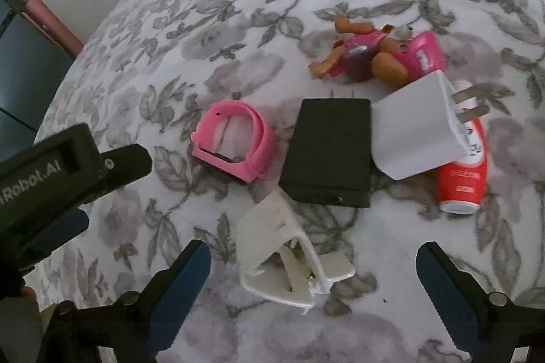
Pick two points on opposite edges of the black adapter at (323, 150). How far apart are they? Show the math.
Physical size ~ 3.9 cm
Endpoints: (288, 149), (370, 153)
Size in pixels = sqrt((370 - 288)**2 + (153 - 149)**2) = 82 px
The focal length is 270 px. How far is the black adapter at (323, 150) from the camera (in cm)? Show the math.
Depth = focal length * physical size / size in pixels = 270 * 3.9 / 82 = 12.8 cm
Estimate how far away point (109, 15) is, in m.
0.455
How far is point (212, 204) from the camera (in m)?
0.160
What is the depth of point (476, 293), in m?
0.066
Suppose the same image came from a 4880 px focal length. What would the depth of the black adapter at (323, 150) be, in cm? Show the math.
Depth = focal length * physical size / size in pixels = 4880 * 3.9 / 82 = 232.1 cm
